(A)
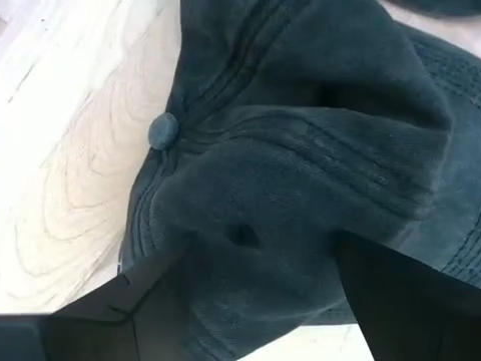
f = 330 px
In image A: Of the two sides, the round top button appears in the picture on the left.
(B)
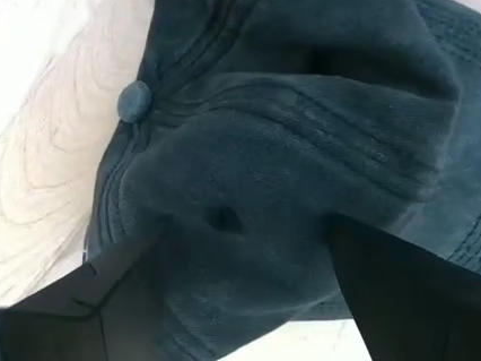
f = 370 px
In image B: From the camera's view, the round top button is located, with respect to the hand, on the left.
